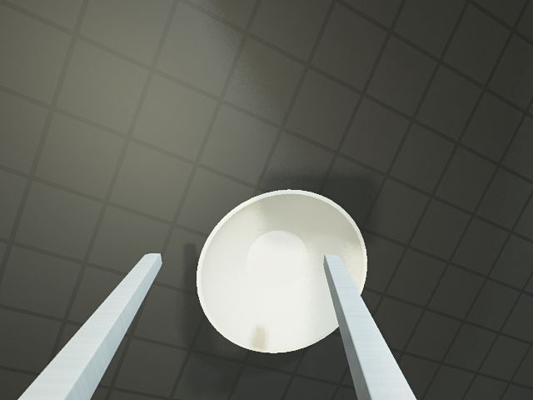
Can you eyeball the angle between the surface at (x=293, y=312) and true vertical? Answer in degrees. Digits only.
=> 53
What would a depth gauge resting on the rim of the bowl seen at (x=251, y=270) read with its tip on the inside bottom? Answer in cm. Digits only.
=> 1.9
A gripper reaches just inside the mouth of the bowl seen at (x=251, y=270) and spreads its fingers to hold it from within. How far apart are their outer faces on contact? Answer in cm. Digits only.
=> 7.9
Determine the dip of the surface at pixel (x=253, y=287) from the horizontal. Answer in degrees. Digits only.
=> 33
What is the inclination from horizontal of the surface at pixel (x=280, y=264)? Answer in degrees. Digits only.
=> 0
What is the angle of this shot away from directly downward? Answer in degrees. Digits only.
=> 16
